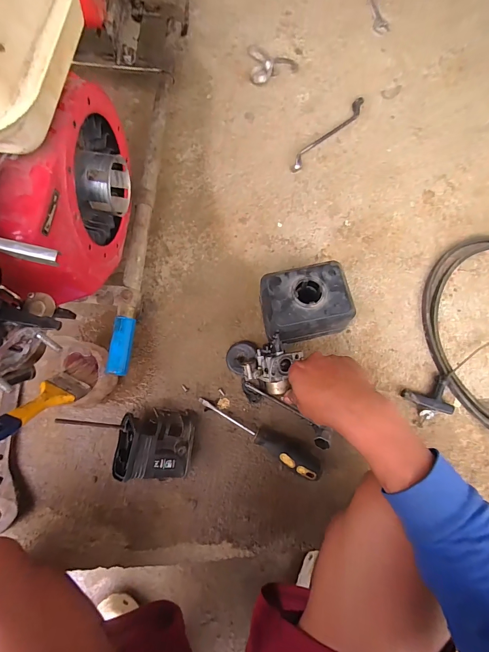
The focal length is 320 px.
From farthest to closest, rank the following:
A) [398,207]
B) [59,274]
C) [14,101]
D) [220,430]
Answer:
[398,207] > [220,430] > [59,274] > [14,101]

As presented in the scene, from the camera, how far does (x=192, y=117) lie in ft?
1.994

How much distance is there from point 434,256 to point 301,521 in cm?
49.2

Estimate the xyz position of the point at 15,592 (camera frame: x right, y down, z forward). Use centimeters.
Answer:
(-23.7, 27.5, 32.6)

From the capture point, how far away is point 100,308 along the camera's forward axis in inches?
20.18

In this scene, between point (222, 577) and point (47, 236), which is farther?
point (222, 577)

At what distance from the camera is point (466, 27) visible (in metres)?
0.707

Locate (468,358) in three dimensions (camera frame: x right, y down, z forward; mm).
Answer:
(371, 54, 523)

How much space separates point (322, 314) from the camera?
0.441 metres

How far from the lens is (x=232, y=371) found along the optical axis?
1.651ft

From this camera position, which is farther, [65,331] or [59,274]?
[65,331]

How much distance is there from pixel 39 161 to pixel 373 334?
1.615 feet

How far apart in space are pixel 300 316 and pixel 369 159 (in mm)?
384

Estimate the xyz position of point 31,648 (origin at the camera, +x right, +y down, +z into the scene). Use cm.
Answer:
(-21.4, 32.4, 31.8)

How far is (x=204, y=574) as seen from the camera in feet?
2.077

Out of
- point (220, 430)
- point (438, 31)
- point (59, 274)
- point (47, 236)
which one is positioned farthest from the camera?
point (438, 31)

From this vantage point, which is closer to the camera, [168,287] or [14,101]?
[14,101]

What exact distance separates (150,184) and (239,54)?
15.85 inches

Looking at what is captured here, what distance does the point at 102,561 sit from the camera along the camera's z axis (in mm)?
438

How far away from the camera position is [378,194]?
589 mm

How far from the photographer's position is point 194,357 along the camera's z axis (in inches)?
19.92

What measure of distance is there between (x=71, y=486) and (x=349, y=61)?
3.041ft

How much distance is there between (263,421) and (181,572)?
16.12 inches
